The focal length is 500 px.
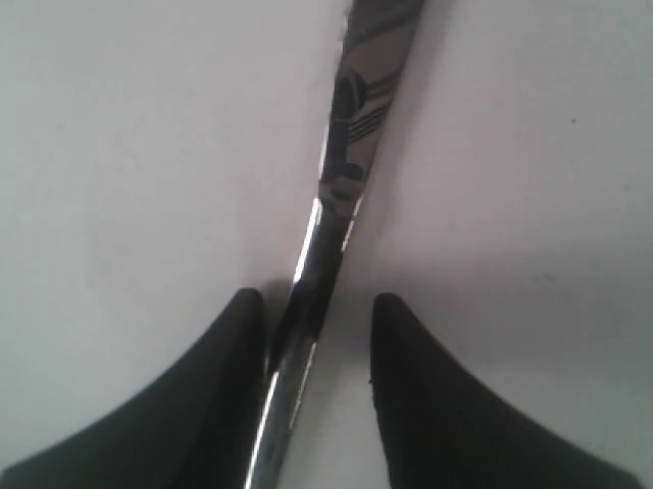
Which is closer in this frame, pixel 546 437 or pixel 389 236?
pixel 546 437

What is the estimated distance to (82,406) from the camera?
0.13m

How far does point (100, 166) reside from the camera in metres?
0.12

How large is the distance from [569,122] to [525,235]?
0.03 m

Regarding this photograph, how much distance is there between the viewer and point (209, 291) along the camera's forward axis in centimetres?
12.9

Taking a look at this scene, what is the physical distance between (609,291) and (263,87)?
0.331 ft

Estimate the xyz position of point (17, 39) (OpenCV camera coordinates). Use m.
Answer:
(-0.072, -0.043, 0.119)

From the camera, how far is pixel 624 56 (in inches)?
4.71

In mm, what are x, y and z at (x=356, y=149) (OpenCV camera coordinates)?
(7, -18, 119)

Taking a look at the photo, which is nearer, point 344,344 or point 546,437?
point 546,437

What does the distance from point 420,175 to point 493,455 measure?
0.07 metres

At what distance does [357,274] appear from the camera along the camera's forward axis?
0.420ft

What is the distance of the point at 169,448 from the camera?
6.6 centimetres

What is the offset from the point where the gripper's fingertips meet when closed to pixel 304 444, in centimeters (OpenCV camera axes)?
(-0.5, 2.7, 1.5)

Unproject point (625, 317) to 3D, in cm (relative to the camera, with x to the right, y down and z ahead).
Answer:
(7.7, 2.4, 13.0)

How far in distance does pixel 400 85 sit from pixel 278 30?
1.24 inches

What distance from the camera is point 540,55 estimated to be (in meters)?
0.12

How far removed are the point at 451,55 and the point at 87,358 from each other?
11.9 cm

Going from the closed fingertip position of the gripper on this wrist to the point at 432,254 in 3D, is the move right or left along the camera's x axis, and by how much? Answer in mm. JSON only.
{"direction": "right", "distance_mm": 28}

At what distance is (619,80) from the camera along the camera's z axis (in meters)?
0.12

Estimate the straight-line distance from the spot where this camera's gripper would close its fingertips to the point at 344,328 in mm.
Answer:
12

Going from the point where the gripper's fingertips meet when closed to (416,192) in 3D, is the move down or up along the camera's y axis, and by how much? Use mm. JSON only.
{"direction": "up", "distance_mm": 40}

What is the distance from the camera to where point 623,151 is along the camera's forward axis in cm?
12.3
